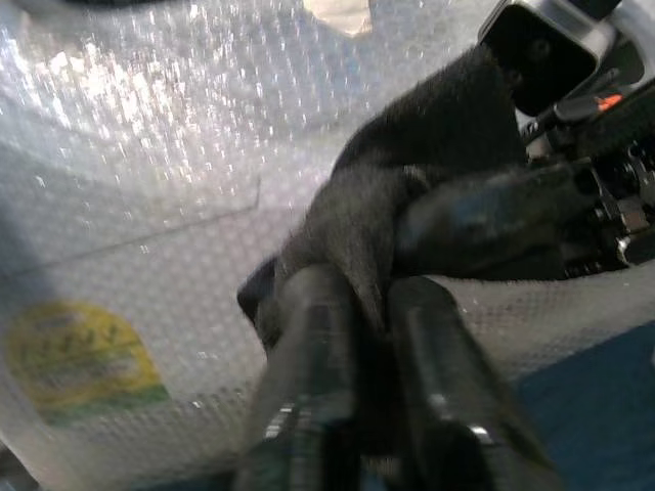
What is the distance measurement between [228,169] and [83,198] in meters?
0.076

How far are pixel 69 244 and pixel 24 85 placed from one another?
0.263ft

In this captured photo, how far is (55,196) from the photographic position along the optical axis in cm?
21.3

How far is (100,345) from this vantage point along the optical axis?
238mm

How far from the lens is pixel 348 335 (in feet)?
0.233

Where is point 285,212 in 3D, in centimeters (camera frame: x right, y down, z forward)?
(-2.5, -1.8, 22.6)

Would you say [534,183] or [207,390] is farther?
[207,390]

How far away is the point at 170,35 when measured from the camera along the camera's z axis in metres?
0.210

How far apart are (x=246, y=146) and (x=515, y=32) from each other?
0.439ft

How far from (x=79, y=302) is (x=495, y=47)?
236 millimetres

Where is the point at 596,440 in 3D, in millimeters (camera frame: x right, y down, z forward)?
(195, 143, 304)

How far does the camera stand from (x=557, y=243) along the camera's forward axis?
12.9 centimetres

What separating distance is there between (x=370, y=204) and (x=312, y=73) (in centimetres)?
13.3

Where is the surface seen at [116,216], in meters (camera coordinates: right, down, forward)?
(-0.112, -0.015, 0.218)

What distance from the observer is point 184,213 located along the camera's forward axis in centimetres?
22.2

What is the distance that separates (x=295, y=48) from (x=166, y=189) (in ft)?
0.324

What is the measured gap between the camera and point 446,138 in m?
0.132

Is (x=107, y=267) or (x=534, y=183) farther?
(x=107, y=267)

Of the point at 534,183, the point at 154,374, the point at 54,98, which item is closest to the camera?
the point at 534,183

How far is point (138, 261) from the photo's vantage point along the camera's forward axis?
225 mm

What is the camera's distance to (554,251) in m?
0.129

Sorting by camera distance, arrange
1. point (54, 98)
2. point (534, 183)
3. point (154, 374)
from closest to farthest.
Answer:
point (534, 183) → point (54, 98) → point (154, 374)

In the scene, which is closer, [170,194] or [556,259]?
[556,259]
